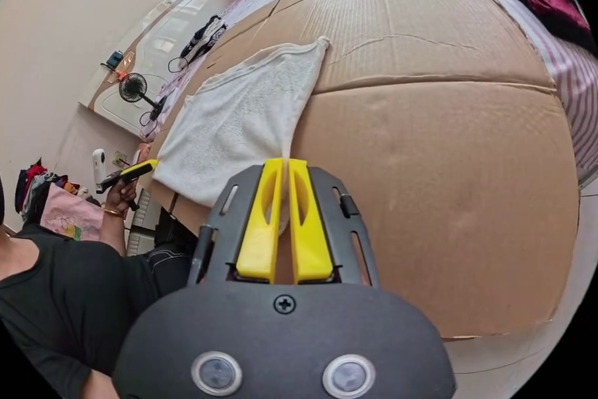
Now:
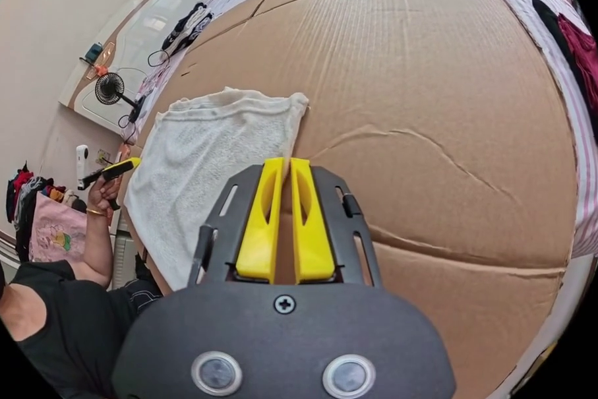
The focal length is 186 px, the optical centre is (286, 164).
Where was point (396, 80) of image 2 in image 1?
[382, 20]
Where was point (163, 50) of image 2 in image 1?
[182, 57]
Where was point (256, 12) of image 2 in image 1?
[272, 13]
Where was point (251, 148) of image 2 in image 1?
[290, 70]
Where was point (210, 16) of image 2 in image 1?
[225, 26]
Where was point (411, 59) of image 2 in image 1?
[390, 11]
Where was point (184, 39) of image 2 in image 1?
[203, 46]
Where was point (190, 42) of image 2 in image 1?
[208, 48]
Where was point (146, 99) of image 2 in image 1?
[168, 98]
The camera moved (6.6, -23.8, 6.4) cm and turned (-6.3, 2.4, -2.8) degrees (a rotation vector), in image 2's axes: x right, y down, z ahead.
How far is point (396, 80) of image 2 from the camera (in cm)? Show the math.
Match in image 1: (382, 20)
Lens distortion: too large to triangulate
Depth by eye ≈ 24.0 cm
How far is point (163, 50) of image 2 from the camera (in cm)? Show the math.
Match in image 1: (182, 57)
Lens distortion: too large to triangulate
Depth by eye ≈ 125.0 cm
